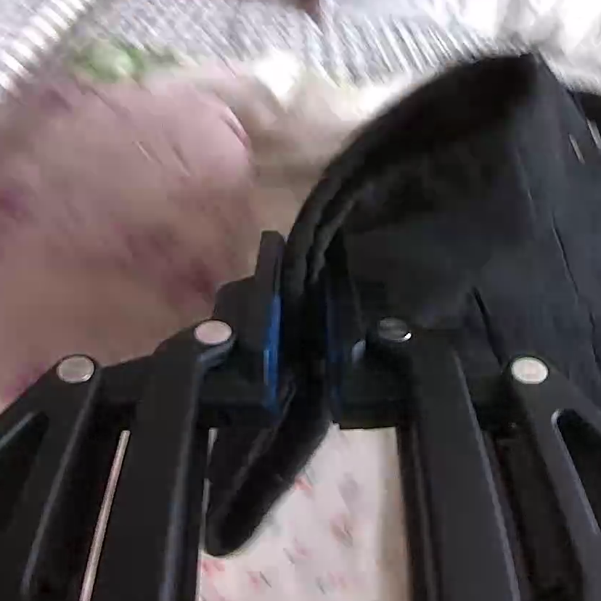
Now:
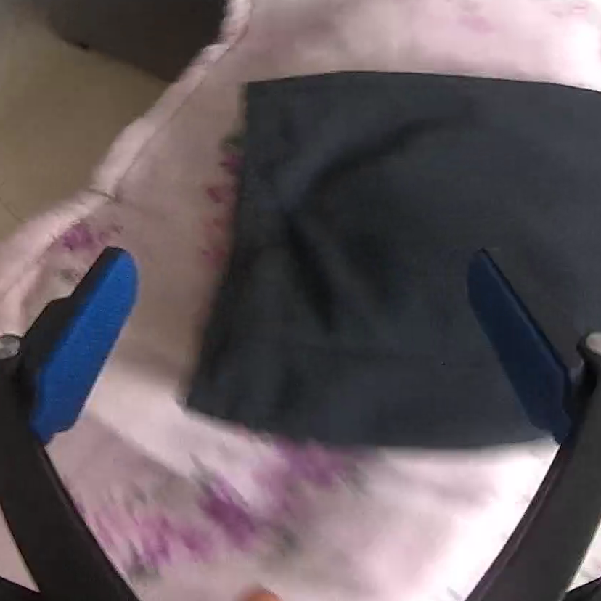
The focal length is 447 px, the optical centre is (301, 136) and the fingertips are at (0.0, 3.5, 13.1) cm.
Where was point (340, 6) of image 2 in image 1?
[35, 127]
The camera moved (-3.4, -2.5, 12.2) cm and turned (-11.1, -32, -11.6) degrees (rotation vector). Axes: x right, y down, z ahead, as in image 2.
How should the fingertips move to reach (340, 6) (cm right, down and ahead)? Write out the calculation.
Match in image 1: (35, 127)
Lens distortion: too large to triangulate
Depth ≈ 28.7 cm
Right of the camera ≈ 2.6 cm
Down from the camera ≈ -8.7 cm
From the fingertips = (right, down, depth) - fingertips = (2.6, -8.7, 28.7) - (0.0, 3.5, 13.1) = (2.6, -12.2, 15.6) cm
Between the fingers? no
